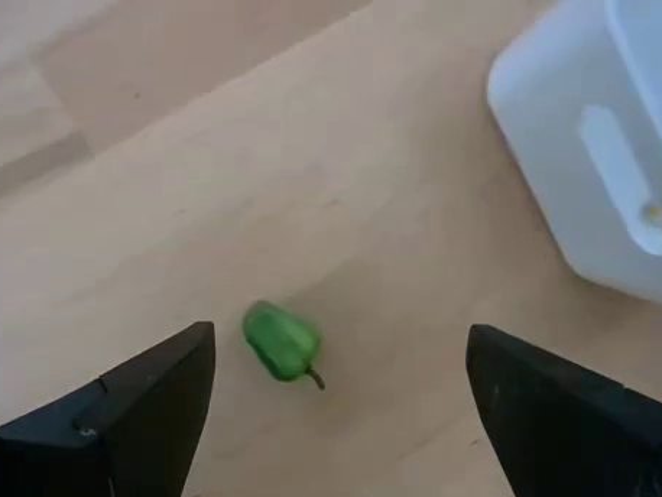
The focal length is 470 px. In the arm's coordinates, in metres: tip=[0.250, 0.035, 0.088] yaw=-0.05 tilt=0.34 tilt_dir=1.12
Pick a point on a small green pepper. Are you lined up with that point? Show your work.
Small green pepper: at (281, 343)
Going straight down, the gripper lands at: (276, 298)
Error right in the image ≈ 0.000 m
Error up in the image ≈ -0.017 m
Image right, in the arm's axes = (cos(yaw), sin(yaw)) = (cos(-0.05), sin(-0.05)) = (0.999, -0.050)
Image up, in the arm's axes = (-sin(yaw), cos(yaw)) = (0.050, 0.999)
Move = error right × image right + error up × image up = 0.000 × (0.999, -0.050) + (-0.017) × (0.050, 0.999) = (-0.001, -0.017) m
Target = tip + move = (0.250, 0.035) + (-0.001, -0.017) = (0.249, 0.018) m
Distance to move = √((-0.001)² + (-0.017)²) = 0.017 m
Lined up (within 0.02 m)? 0.017 < 0.02, so yes
